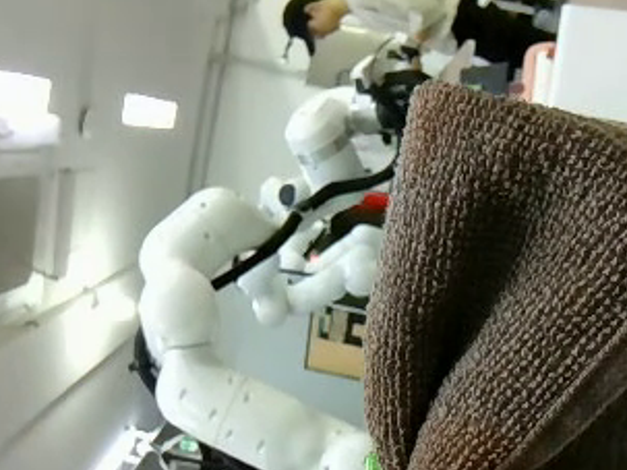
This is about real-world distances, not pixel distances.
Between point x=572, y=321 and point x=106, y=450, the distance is 498.9 centimetres.
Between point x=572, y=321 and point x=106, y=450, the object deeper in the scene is point x=106, y=450.
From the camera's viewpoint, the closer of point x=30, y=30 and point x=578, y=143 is point x=578, y=143.
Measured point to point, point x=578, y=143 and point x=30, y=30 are 322.2 centimetres apart.
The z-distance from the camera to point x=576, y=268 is 10.7 centimetres.
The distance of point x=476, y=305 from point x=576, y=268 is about 1.7 centimetres.
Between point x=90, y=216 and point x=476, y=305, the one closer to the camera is point x=476, y=305.
